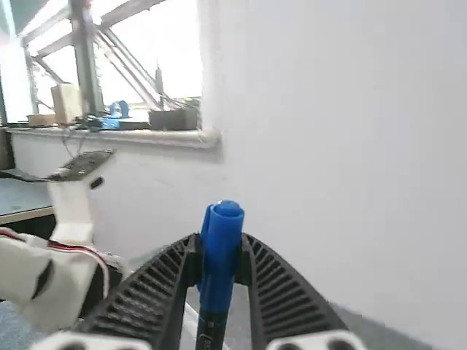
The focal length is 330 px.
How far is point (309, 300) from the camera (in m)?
0.089
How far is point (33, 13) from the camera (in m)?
1.904
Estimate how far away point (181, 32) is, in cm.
102.3
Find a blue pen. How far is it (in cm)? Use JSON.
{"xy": [221, 231], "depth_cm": 11.2}
